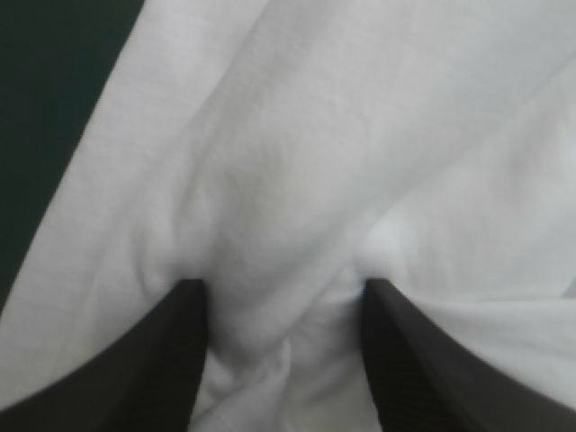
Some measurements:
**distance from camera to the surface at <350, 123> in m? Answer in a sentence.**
The distance from the camera to the surface at <350, 123> comes out to 0.113 m.

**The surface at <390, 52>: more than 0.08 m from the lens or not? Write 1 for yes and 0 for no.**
1

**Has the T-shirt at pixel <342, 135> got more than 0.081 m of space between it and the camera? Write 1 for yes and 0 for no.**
1

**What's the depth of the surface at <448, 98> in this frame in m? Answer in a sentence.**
In camera coordinates, the surface at <448, 98> has a depth of 0.115 m.

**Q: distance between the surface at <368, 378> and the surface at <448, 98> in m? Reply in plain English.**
Straight-line distance, the surface at <368, 378> to the surface at <448, 98>: 0.074 m.

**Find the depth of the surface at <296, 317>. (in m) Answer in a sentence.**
The surface at <296, 317> appears at a camera distance of 0.116 m.

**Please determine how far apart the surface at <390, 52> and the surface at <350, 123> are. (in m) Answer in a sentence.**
The surface at <390, 52> and the surface at <350, 123> are 0.021 m apart.

